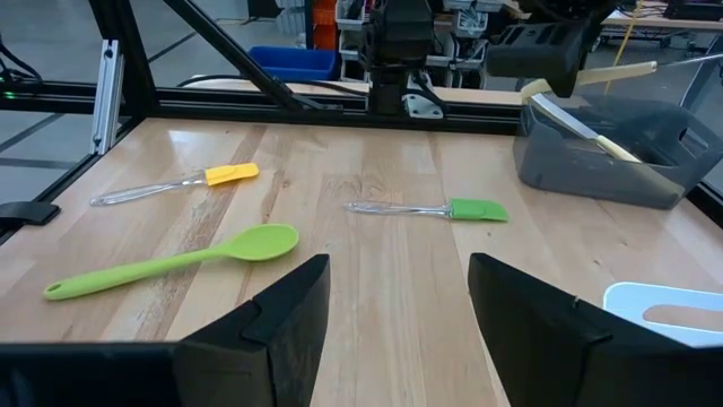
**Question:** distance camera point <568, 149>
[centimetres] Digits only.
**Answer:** 39.8

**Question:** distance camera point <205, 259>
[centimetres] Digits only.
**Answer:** 31.7

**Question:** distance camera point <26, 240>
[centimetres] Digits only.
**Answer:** 33.4

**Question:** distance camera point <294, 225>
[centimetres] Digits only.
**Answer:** 36.9

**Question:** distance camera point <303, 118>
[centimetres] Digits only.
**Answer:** 53.9

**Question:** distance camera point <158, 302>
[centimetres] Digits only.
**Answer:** 28.8

